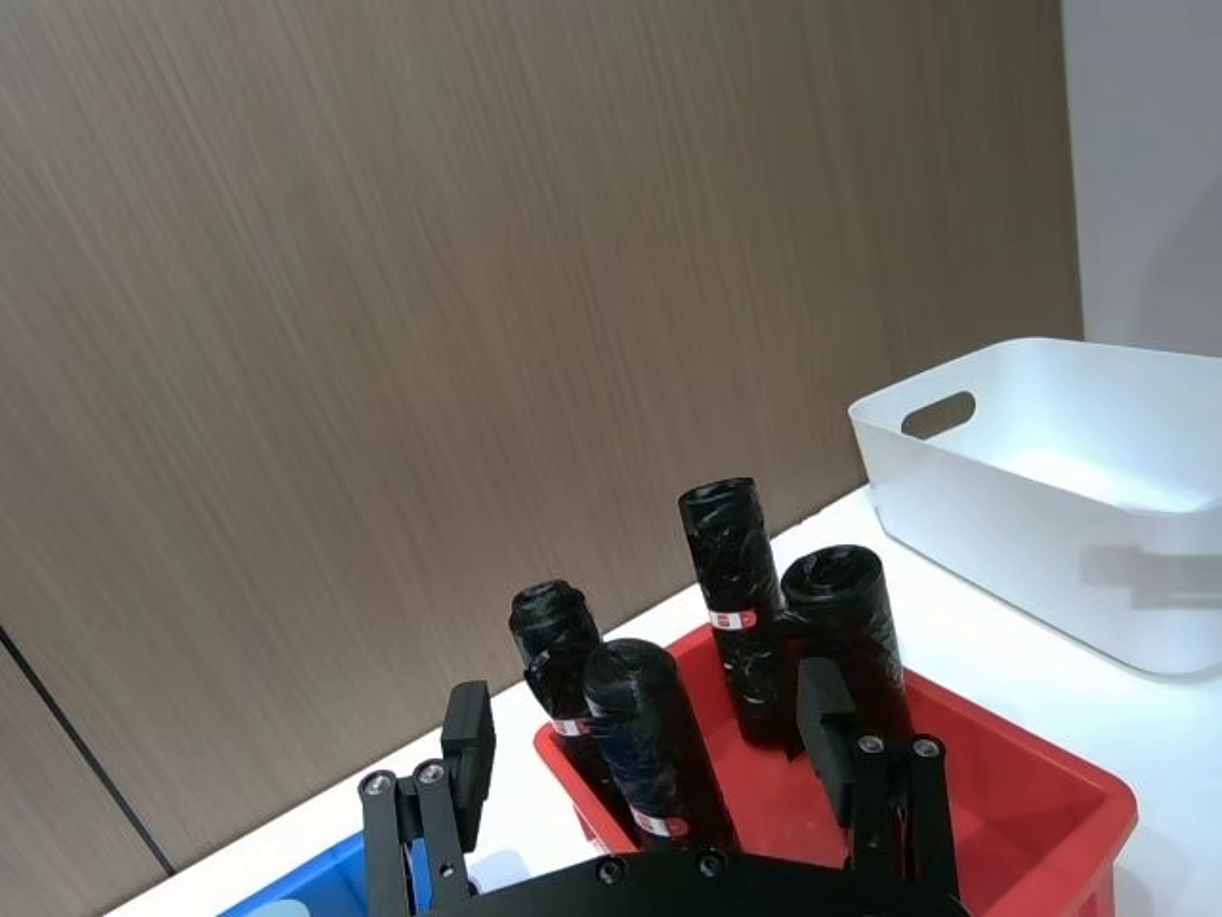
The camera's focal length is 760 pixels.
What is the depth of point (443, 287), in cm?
53.1
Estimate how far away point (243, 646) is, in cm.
51.4
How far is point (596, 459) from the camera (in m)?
0.610
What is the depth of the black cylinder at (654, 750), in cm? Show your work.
True span ≈ 4.0 cm
Edge pixels: (610, 767), (699, 734)
Span in the image = √((699 − 610)² + (767 − 734)²) = 95 px
Depth = focal length × true span ÷ span in the image = 760 × 4.0 ÷ 95 = 32.0 cm
